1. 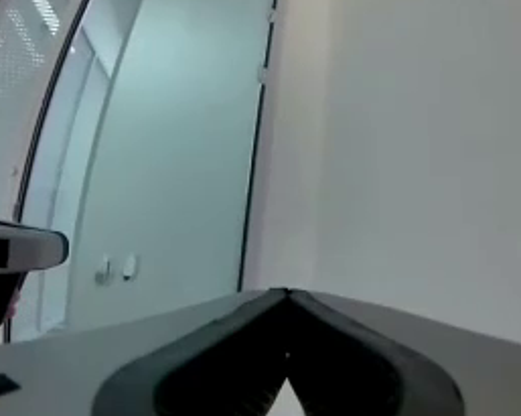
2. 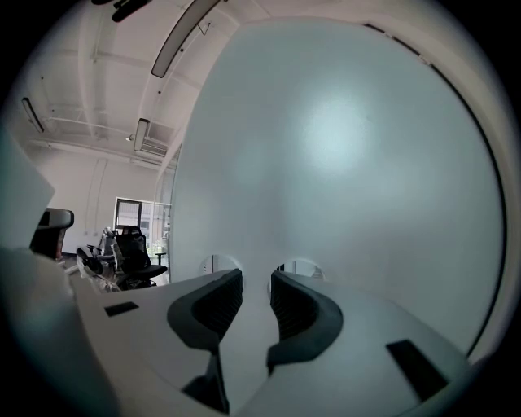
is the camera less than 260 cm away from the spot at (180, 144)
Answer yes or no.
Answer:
yes
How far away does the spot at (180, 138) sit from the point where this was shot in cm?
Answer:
183.4 cm
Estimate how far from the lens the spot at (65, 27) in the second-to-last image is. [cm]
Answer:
107.3 cm
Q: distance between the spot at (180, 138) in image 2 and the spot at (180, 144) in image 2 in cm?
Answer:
15.0 cm
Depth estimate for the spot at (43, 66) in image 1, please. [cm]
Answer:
105.8 cm
